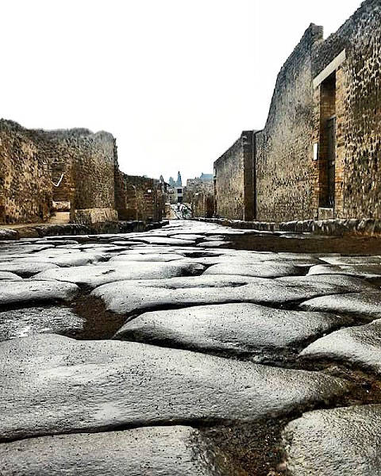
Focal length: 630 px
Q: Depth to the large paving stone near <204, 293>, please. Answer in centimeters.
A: About 180.5 cm.
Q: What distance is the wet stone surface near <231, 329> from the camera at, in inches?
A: It's about 64.8 in away.
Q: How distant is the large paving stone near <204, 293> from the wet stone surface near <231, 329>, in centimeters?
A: Straight line: 19.1 cm.
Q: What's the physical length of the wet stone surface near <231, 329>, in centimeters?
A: Best guess, 62.5 cm.
